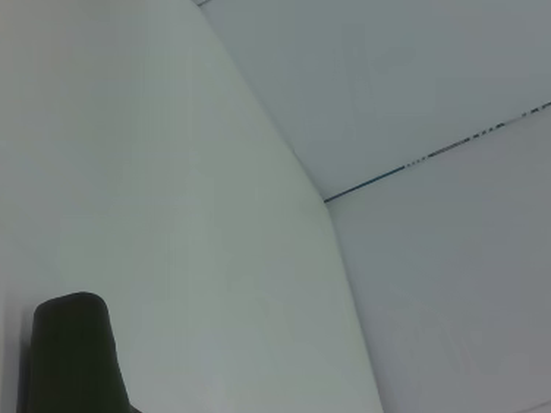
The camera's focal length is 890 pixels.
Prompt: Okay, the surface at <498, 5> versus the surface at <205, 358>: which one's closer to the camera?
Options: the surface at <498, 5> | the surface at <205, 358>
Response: the surface at <205, 358>

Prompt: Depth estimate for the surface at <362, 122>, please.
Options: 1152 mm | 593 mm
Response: 1152 mm

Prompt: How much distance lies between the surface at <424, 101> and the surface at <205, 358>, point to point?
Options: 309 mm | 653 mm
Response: 653 mm

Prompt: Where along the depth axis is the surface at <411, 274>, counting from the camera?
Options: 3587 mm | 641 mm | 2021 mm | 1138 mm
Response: 1138 mm

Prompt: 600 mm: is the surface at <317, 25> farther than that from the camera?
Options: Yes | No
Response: Yes

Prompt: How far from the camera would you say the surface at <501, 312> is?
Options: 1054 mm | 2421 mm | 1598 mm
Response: 1054 mm

